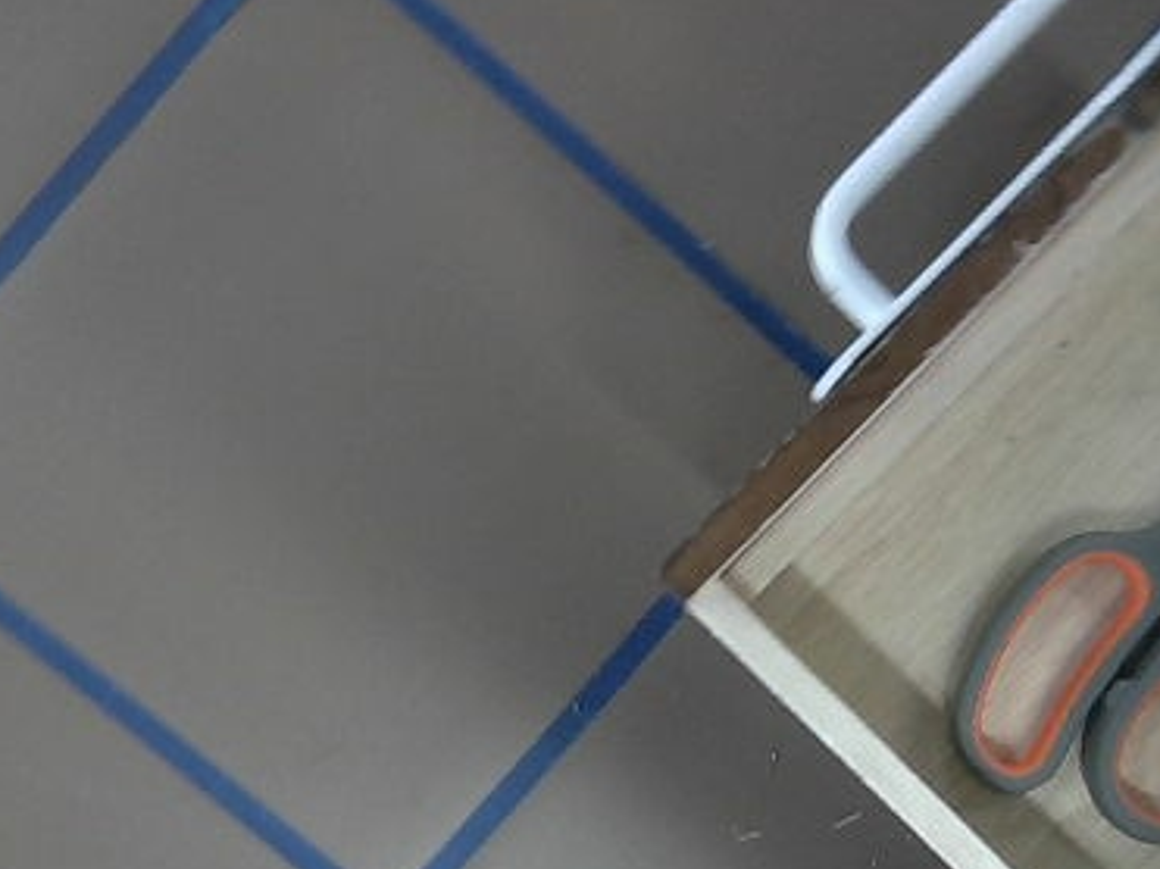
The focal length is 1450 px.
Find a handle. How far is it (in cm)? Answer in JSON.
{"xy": [1099, 592], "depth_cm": 36.1}
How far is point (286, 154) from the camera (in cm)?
47.6
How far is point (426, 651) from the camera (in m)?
0.483
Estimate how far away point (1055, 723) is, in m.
0.360
